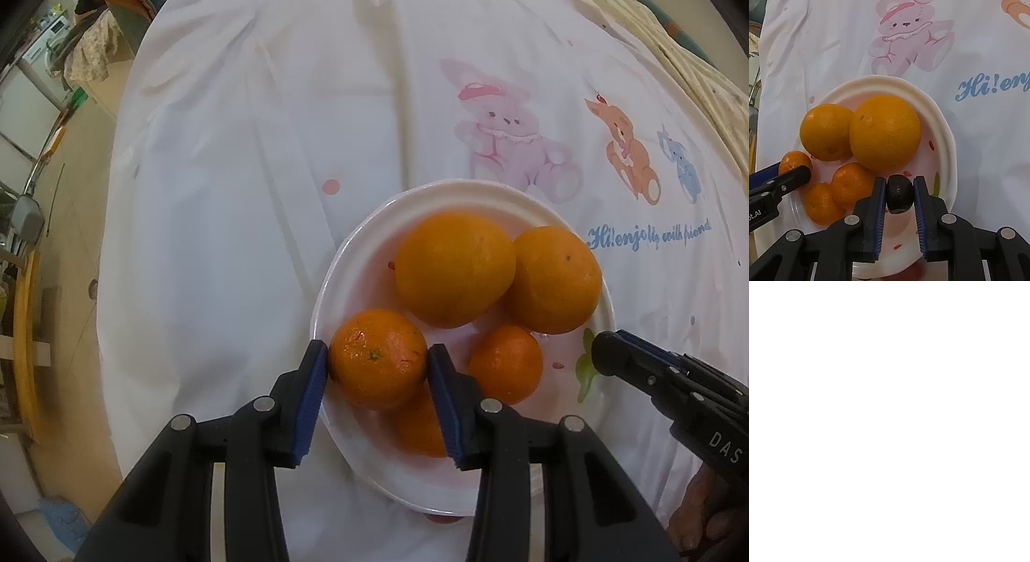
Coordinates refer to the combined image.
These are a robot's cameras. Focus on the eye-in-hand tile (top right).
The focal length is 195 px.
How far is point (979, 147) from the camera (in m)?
0.137
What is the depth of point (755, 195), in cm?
11.5
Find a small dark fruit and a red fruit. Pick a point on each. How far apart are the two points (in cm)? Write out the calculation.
Small dark fruit: at (899, 194), depth ≈ 11.0 cm
Red fruit: at (903, 279), depth ≈ 12.7 cm
Difference in the image plane ≈ 8.3 cm
Depth difference = 12.7 − 11.0 = 1.7 cm
Distance = √(difference in the image plane² + depth difference²) = √(8.3² + 1.7²) = 8.5 cm
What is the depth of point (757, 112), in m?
1.534
